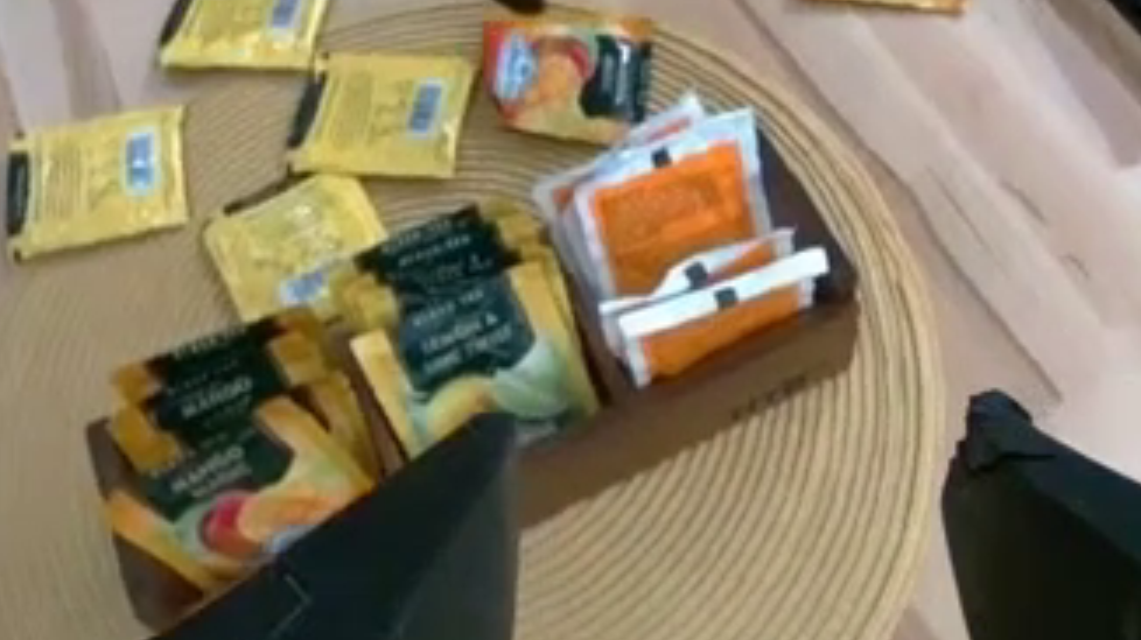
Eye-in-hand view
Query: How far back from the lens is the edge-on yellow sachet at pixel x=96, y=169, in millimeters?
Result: I'd say 482 millimeters.
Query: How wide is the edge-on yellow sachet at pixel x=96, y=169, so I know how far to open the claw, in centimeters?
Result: It's about 7.8 centimeters across.
